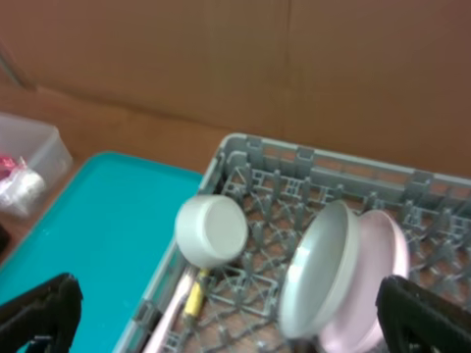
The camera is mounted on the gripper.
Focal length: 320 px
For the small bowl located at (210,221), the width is 11.3 cm.
